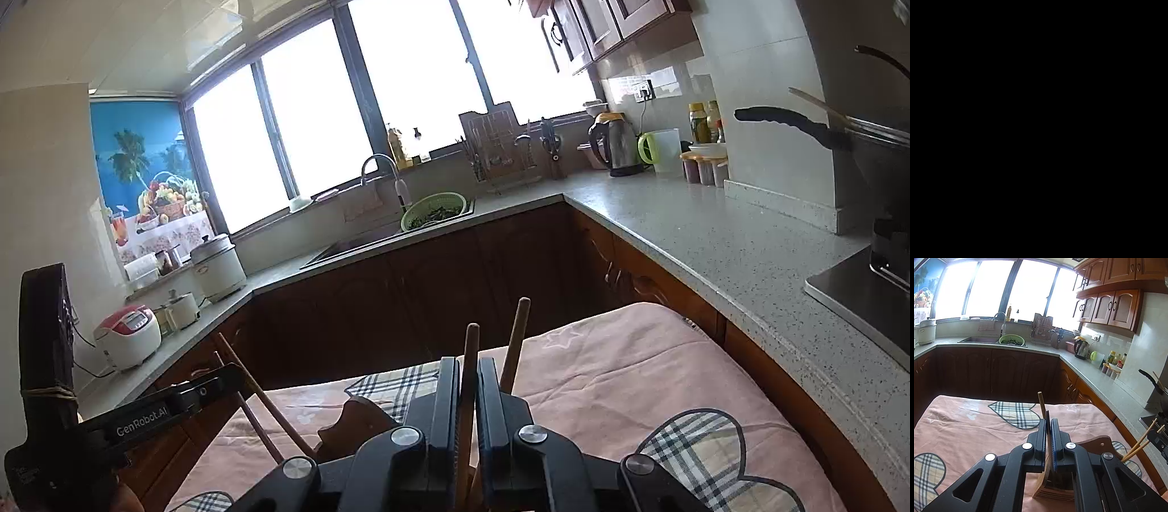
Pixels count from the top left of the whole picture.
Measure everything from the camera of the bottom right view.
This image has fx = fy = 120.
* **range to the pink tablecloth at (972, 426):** 0.3 m
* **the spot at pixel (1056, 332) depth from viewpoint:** 1.7 m
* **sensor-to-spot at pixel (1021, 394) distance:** 1.4 m
